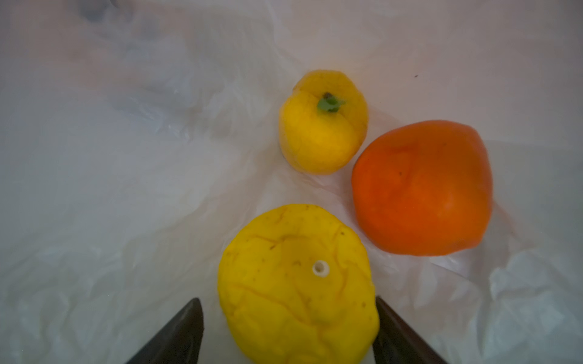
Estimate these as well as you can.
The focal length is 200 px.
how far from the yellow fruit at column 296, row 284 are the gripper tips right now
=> Close to 31 mm.
